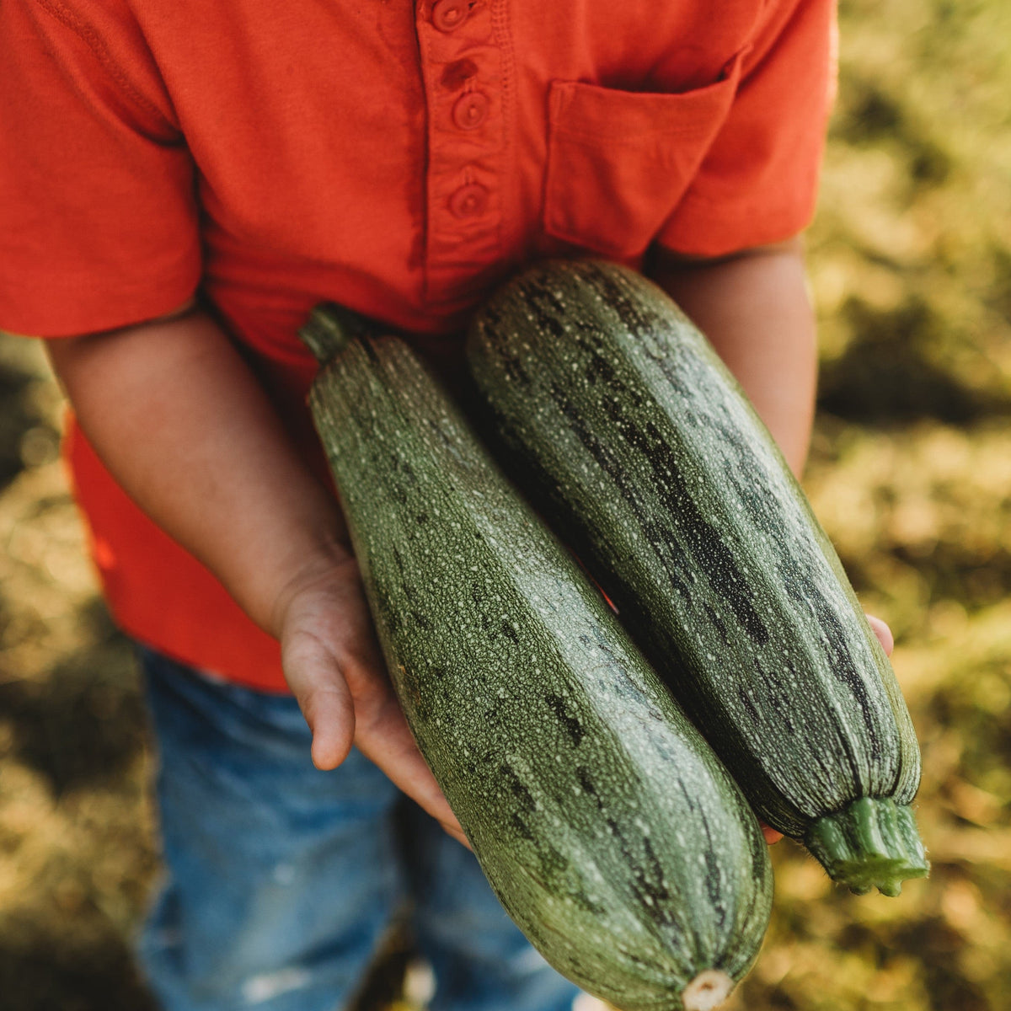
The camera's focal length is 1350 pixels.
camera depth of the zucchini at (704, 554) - 46.8 centimeters
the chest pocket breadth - 6.5 centimeters
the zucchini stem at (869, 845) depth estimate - 43.8 centimeters
